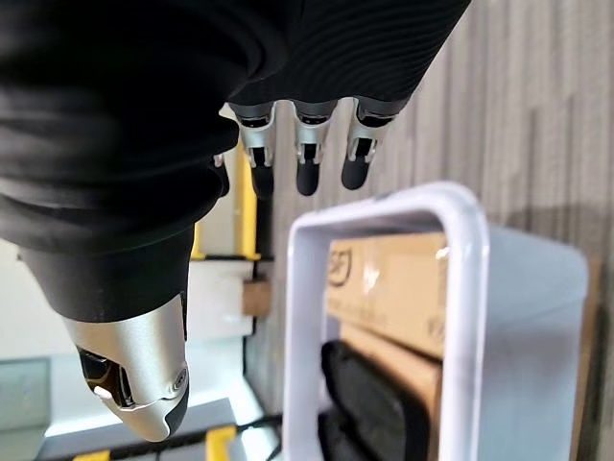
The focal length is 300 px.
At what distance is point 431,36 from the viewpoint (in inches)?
2.82

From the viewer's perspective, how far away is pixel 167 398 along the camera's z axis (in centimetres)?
9.0

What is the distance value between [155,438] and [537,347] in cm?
36.5

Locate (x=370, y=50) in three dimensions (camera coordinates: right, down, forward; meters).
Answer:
(0.019, -0.047, 0.073)

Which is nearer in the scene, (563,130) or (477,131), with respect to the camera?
(563,130)

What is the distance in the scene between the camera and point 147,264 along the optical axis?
0.07m

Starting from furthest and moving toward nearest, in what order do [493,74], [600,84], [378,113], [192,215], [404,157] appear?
[404,157]
[493,74]
[600,84]
[378,113]
[192,215]

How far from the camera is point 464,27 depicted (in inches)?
24.47

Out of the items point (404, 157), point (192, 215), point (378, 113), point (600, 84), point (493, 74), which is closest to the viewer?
point (192, 215)

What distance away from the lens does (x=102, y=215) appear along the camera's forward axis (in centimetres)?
5.3

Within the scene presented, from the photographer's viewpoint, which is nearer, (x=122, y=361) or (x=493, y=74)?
(x=122, y=361)

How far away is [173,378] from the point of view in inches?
3.50

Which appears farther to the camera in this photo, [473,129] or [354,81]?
[473,129]

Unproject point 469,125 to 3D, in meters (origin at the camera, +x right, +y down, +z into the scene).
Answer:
(0.360, -0.243, 0.618)

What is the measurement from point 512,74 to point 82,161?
71.0 cm

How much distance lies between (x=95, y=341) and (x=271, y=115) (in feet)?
0.37

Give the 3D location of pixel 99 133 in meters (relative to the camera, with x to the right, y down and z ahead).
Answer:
(-0.029, -0.017, 0.046)

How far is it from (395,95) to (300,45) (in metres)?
0.04

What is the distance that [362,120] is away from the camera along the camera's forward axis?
135 mm

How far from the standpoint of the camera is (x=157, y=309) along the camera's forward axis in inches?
2.94

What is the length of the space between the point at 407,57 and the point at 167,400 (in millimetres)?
116

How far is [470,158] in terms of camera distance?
61.9cm

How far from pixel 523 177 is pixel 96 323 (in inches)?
25.54
